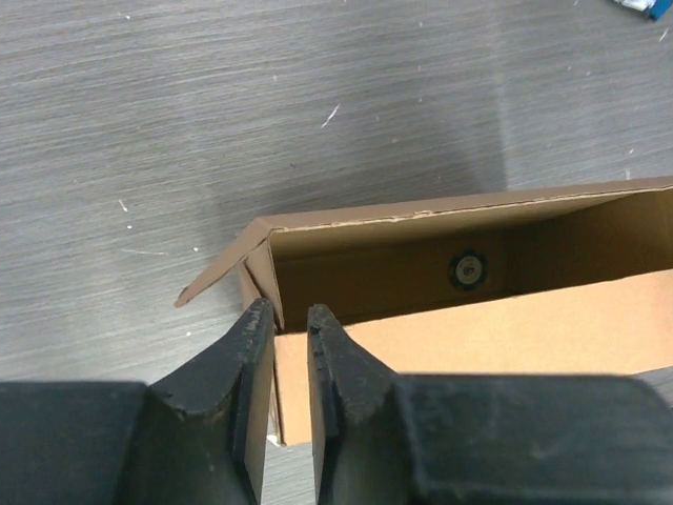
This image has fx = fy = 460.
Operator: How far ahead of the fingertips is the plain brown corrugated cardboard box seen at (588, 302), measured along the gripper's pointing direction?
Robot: 5.4 cm
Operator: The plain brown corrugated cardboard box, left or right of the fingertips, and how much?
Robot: Right 16.0 cm
